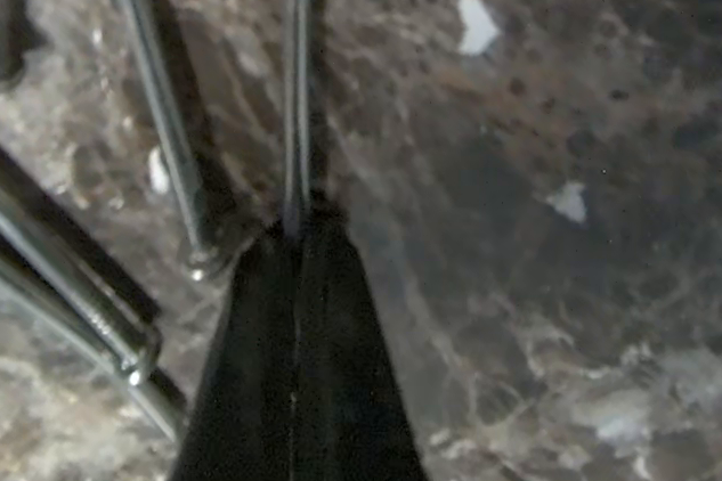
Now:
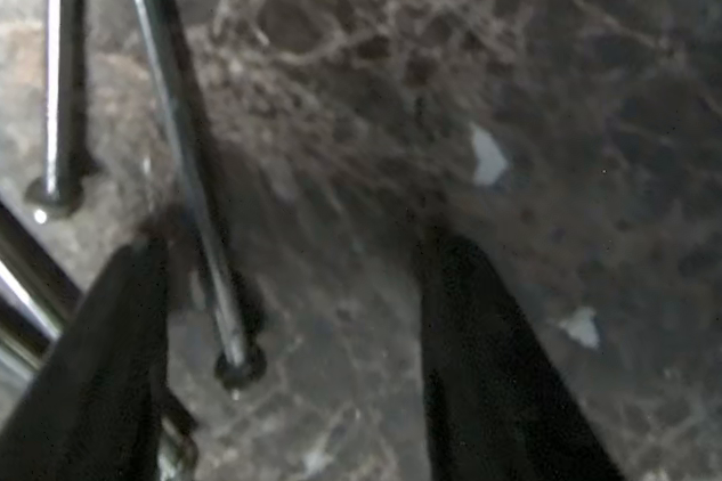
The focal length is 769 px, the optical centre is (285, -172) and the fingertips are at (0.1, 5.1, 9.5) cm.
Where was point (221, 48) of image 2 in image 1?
out of view
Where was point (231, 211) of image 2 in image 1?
[192, 86]
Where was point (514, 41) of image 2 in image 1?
out of view
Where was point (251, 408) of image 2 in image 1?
[217, 293]
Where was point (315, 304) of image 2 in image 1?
[286, 184]
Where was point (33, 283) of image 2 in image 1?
out of view
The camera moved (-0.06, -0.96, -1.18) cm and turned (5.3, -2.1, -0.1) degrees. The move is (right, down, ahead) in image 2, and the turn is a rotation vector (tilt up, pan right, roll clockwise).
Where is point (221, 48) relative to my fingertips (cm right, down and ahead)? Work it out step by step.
In image 1: out of view, so can't triangulate
Estimated depth ≈ 9.0 cm
Right of the camera ≈ -0.7 cm
Down from the camera ≈ 2.4 cm
From the fingertips = (right, down, depth) - fingertips = (-0.7, 2.4, 9.0) - (0.1, 5.1, 9.5) = (-0.8, -2.7, -0.5) cm
If I closed now, would that point be between the fingertips? no
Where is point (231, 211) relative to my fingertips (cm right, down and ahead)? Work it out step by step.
In image 1: (192, 86)
Lens distortion: small, but non-square pixels can throw off triangulation
Estimated depth ≈ 9.6 cm
Right of the camera ≈ -0.7 cm
Down from the camera ≈ 4.5 cm
From the fingertips = (right, down, depth) - fingertips = (-0.7, 4.5, 9.6) - (0.1, 5.1, 9.5) = (-0.8, -0.6, 0.1) cm
If I closed now, would that point be between the fingertips? yes
